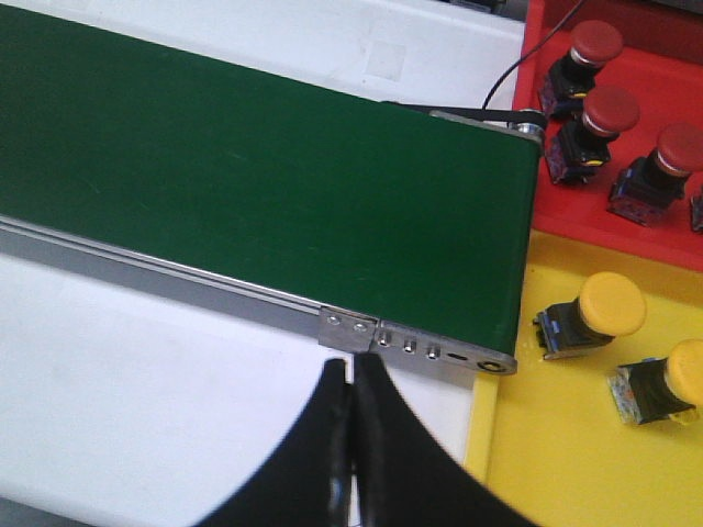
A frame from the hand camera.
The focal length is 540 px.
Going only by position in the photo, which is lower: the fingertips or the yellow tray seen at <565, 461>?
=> the yellow tray seen at <565, 461>
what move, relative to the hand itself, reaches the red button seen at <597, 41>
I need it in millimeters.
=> 174 right, 75 up, 326 forward
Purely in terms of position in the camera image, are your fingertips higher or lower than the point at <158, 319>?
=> lower
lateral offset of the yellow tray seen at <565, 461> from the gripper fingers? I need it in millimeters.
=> 132 right
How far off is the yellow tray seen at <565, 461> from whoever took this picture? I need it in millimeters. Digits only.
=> 342
